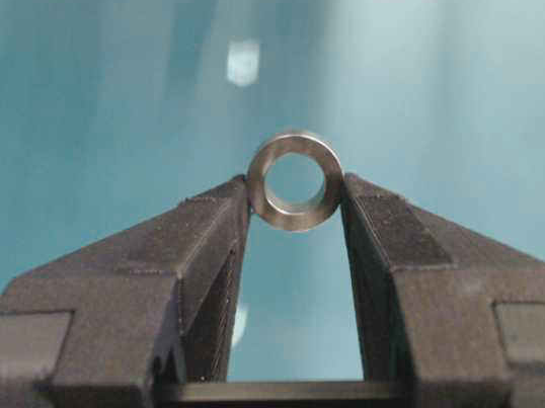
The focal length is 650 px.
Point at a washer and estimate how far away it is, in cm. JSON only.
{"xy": [294, 219], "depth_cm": 16.0}
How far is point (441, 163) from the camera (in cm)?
25.3
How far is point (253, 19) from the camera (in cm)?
25.6
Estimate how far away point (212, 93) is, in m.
0.245
